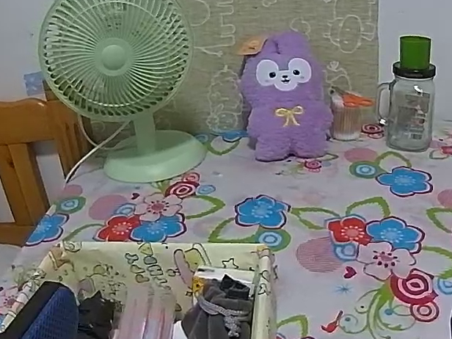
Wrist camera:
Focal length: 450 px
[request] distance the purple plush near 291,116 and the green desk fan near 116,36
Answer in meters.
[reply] The distance separating the purple plush near 291,116 and the green desk fan near 116,36 is roughly 0.298 meters.
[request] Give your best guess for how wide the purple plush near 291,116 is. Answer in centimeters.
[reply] The purple plush near 291,116 is roughly 12.4 centimeters across.
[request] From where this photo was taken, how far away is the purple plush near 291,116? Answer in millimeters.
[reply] The camera sees the purple plush near 291,116 at a depth of 710 millimeters.
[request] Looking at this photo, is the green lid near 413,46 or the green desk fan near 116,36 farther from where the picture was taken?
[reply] From the camera's viewpoint, the farther of the green lid near 413,46 and the green desk fan near 116,36 is the green lid.
